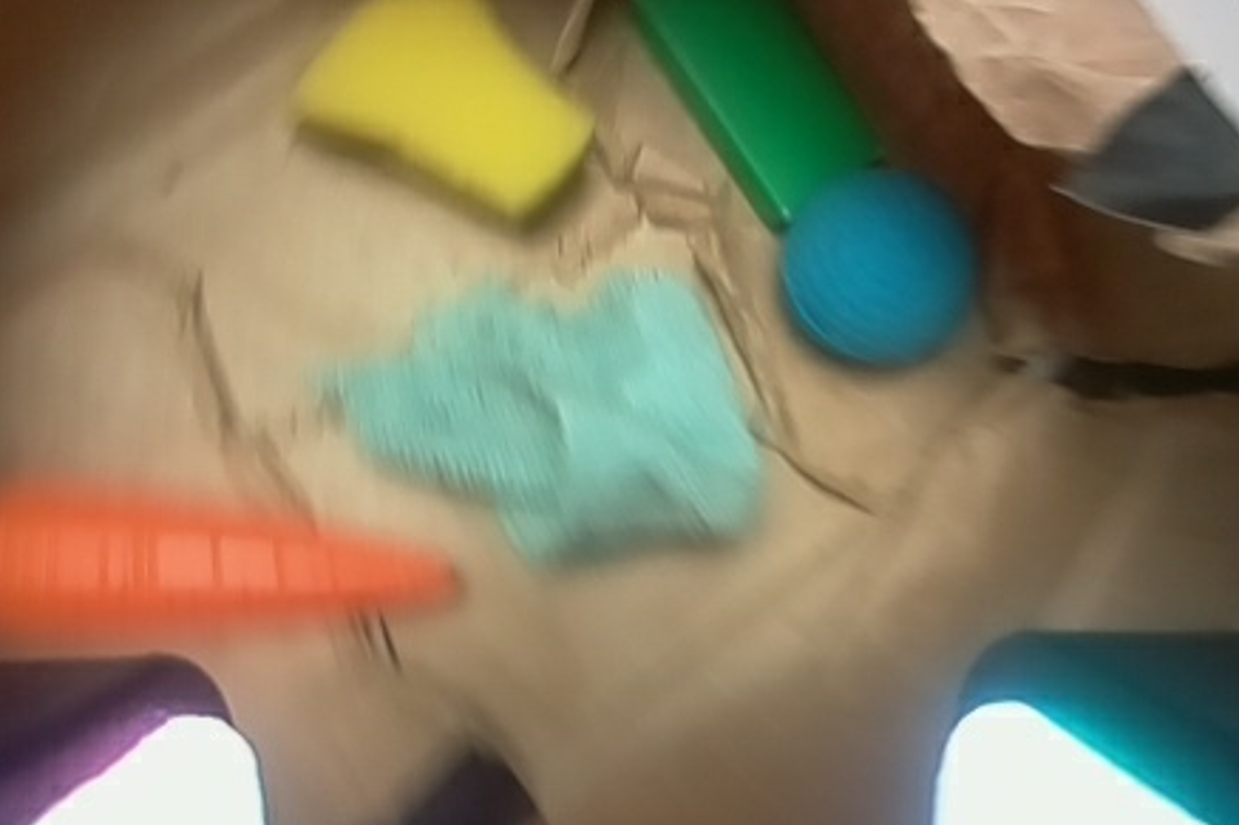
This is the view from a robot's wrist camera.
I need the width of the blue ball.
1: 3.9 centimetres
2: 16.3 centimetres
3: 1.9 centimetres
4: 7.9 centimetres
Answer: 1: 3.9 centimetres
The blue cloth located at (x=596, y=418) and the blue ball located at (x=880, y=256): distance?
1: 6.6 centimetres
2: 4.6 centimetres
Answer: 1: 6.6 centimetres
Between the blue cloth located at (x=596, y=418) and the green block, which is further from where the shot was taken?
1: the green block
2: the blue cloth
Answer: 1: the green block
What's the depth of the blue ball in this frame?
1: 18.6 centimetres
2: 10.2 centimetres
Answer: 1: 18.6 centimetres
